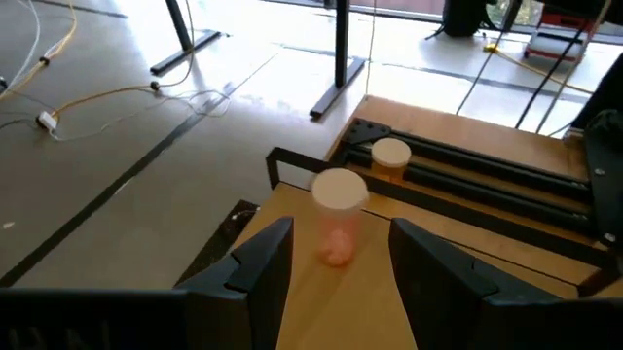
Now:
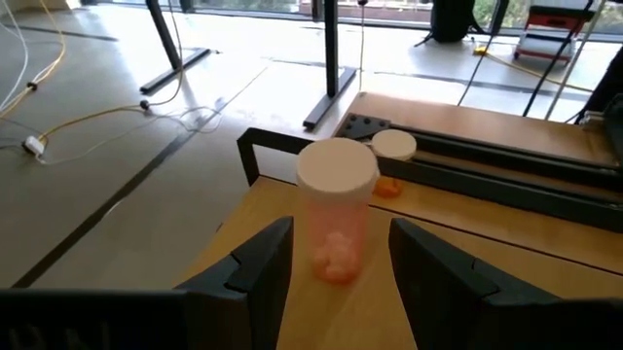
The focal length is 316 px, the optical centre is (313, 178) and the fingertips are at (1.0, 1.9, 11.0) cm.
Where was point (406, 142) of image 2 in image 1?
[402, 152]
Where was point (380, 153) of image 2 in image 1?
[378, 159]
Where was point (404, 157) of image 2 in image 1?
[399, 165]
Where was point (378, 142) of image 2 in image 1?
[378, 149]
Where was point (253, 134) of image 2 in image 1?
[278, 153]
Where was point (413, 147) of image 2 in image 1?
[407, 157]
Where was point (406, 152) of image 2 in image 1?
[401, 160]
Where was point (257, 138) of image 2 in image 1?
[281, 157]
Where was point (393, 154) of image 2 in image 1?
[390, 161]
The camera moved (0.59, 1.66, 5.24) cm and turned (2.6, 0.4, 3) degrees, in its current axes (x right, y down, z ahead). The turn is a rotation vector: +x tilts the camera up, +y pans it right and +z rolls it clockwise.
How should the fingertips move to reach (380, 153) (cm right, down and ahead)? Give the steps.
In image 1: (378, 159)
Lens distortion: small
With the camera's turn undone = (378, 159) rotated by (-2.6, -0.4, -3) degrees = (375, 170)
Shift in y = 170 − 153 = 17 px
Pixels from centre = 170 − 178 = -8 px
Depth = (focal length × move down − pixels from centre × move ahead) / shift = (316 × 1.66 − (-8) × 5.24) / 17 = (524.56 − (-41.92)) / 17 = 566.48 / 17 = 33.3 cm
Right of the camera = (x − centre x) × depth / focal length = (380 − 313) × 33.3 / 316 = 7.1 cm
Down from the camera = (y − centre y) × depth / focal length = (153 − 178) × 33.3 / 316 = -2.6 cm
Offset = (right, down, depth) − fingertips = (7.1, -2.6, 33.3) − (1.0, 1.9, 11.0) = (6.1, -4.5, 22.3) cm
Between the fingers? no
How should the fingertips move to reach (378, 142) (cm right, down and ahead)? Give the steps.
In image 1: (378, 149)
Lens distortion: small
With the camera's turn undone = (378, 149) rotated by (-2.6, -0.4, -3) degrees = (374, 160)
Shift in y = 160 − 142 = 18 px
Pixels from centre = 160 − 178 = -18 px
Depth = (focal length × move down − pixels from centre × move ahead) / shift = (316 × 1.66 − (-18) × 5.24) / 18 = (524.56 − (-94.32)) / 18 = 618.88 / 18 = 34.4 cm
Right of the camera = (x − centre x) × depth / focal length = (378 − 313) × 34.4 / 316 = 7.1 cm
Down from the camera = (y − centre y) × depth / focal length = (142 − 178) × 34.4 / 316 = -3.9 cm
Offset = (right, down, depth) − fingertips = (7.1, -3.9, 34.4) − (1.0, 1.9, 11.0) = (6.1, -5.8, 23.4) cm
Between the fingers? no
